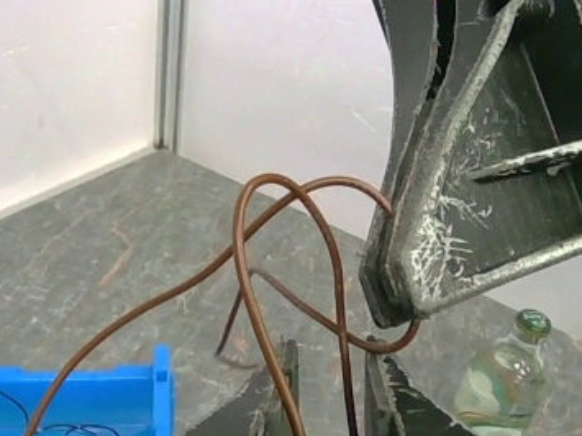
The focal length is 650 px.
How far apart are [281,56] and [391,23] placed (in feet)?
2.292

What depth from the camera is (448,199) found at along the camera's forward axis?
5.08 inches

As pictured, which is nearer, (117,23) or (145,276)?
(145,276)

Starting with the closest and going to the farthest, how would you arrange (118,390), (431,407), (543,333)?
1. (431,407)
2. (543,333)
3. (118,390)

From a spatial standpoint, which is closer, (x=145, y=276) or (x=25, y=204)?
(x=145, y=276)

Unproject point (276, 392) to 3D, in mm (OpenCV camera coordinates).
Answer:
(-3, 31, 113)

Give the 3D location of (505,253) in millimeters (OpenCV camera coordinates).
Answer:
(46, 8, 135)

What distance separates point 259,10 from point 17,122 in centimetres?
32.7

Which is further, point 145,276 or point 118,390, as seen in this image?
point 145,276

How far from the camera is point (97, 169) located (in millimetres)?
892

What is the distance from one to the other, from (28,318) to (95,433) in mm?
166

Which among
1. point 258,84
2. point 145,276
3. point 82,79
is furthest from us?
point 258,84

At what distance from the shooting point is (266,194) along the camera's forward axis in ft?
2.986

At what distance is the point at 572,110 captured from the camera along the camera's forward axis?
16.1 centimetres

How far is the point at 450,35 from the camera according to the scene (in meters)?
0.171

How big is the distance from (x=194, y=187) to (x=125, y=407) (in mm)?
419

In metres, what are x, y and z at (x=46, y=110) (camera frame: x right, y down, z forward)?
(-0.293, -0.128, 0.813)

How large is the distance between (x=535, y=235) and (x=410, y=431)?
73 mm

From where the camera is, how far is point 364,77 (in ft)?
2.673

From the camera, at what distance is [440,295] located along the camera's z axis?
4.65 inches

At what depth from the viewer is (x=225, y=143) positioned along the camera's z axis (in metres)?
0.967

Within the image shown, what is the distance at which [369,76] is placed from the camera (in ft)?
2.657

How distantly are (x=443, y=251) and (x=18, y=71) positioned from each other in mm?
737
